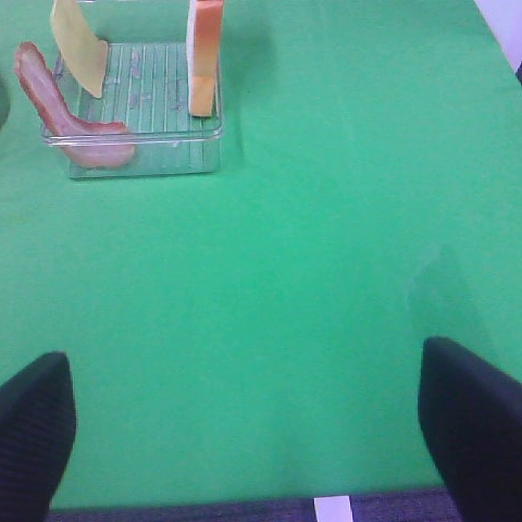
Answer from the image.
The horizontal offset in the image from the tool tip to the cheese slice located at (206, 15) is 1.6 centimeters to the left.
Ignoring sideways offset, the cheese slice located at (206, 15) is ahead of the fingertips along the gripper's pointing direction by 31.6 centimeters.
